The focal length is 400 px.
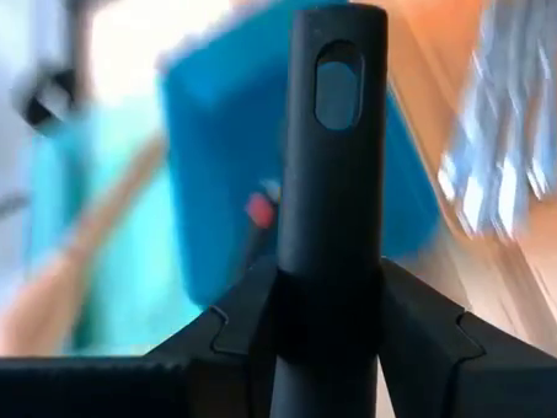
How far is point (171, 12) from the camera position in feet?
1.73

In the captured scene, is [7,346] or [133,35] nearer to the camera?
[7,346]

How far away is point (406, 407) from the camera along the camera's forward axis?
0.257 feet

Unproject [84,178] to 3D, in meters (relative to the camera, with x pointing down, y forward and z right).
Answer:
(-0.036, 0.486, -0.234)

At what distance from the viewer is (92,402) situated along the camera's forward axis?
36mm

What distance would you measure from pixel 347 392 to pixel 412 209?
0.26 metres

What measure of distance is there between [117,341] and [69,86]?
34.2 centimetres

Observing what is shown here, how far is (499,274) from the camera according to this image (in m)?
0.27

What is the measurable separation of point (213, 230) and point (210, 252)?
0.02m

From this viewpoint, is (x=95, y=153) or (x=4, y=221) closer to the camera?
(x=95, y=153)

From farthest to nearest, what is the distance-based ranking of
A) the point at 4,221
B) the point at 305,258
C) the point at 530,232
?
the point at 4,221 > the point at 530,232 > the point at 305,258

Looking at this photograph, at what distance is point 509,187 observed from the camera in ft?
0.94

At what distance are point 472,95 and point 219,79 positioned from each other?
0.830ft

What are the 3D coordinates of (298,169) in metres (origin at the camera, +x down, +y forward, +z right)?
(-0.009, 0.088, 0.004)

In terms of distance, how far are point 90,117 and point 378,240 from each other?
43.0 centimetres

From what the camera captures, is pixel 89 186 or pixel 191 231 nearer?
pixel 191 231

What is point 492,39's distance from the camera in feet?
1.09

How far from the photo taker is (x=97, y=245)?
384mm

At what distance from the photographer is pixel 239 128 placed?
42.7 centimetres

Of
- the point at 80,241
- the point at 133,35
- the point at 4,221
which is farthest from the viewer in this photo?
the point at 4,221

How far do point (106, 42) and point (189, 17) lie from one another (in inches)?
5.57

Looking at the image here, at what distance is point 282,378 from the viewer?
91mm

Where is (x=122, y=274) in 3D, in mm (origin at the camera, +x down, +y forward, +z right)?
(72, 436, -170)
